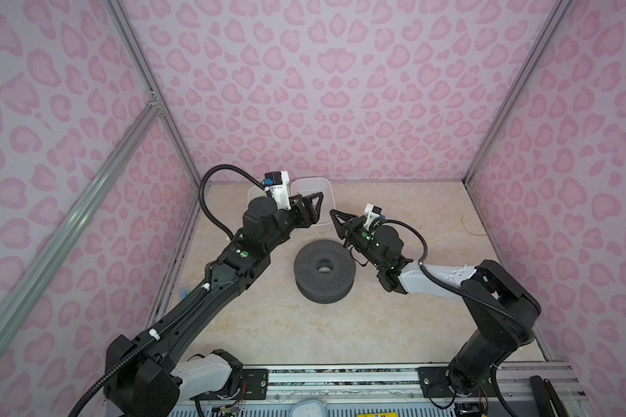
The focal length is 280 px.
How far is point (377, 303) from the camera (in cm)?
89.4
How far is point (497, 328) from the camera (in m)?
0.467
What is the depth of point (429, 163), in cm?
120.5
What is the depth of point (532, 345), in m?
0.809
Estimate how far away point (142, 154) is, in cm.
89.9
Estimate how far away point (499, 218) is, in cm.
107.3
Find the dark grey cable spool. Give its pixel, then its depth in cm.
(329, 283), 86.3 cm
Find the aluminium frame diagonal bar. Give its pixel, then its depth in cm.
(80, 213), 62.8 cm
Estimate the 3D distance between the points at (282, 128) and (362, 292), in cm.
65.7
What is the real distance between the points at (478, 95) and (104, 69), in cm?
113.4
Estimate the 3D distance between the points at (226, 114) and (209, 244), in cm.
48.0
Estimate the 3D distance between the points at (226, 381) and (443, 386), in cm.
55.5
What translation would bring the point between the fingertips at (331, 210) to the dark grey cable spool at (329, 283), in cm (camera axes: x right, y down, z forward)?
-0.5, 22.3, 4.5
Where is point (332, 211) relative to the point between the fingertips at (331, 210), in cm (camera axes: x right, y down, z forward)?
0.2, 0.2, -0.6
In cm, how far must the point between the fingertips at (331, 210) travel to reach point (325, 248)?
18.0
